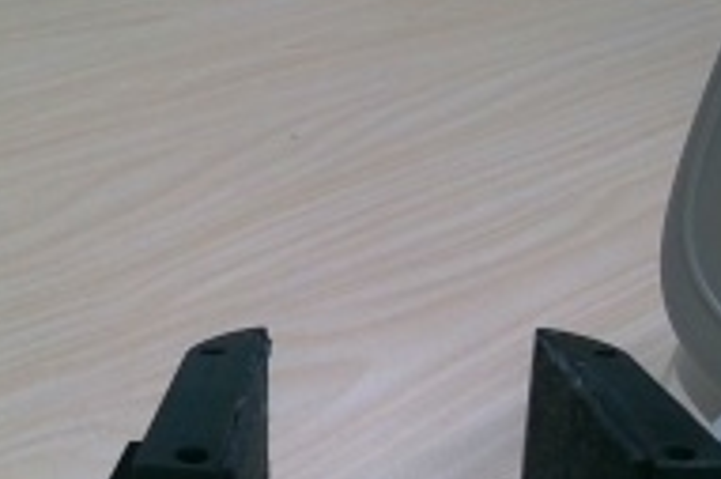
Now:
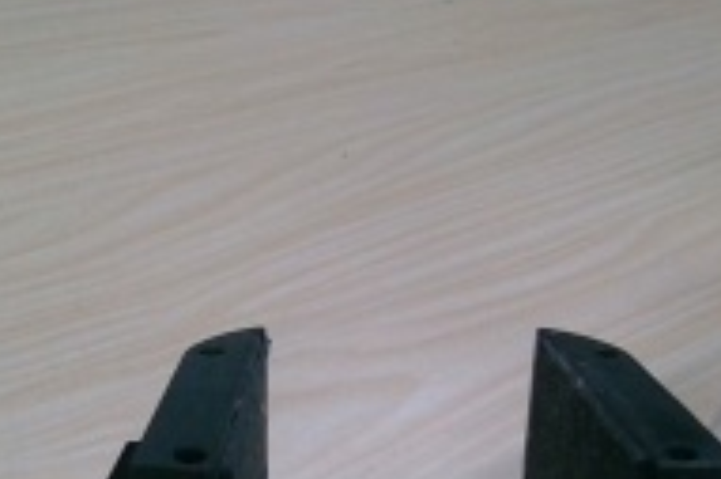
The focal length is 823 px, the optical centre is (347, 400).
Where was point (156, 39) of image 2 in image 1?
[101, 26]
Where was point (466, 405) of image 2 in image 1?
[415, 387]
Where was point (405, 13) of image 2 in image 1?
out of view
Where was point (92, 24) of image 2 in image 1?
[36, 13]
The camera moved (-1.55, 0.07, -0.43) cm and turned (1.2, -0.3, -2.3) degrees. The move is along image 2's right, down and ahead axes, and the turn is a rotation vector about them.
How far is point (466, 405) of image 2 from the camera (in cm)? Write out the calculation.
Same point in image 1: (415, 387)
Lens distortion: small
Without the rotation = (415, 387) rotated by (-1.2, 0.3, 2.3) degrees = (419, 407)
Shift in x = 419 - 466 = -47 px
Pixels from centre = 419 - 347 = 72 px
Depth = (focal length * move right - pixels from centre * move ahead) / shift = (823 * (-1.55) - 72 * (-0.43)) / (-47) = (-1275.65 - (-30.96)) / (-47) = -1244.69 / (-47) = 26.5 cm
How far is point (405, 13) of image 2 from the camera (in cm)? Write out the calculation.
Same point in image 1: out of view, so can't triangulate
Depth by eye ≈ 45.2 cm
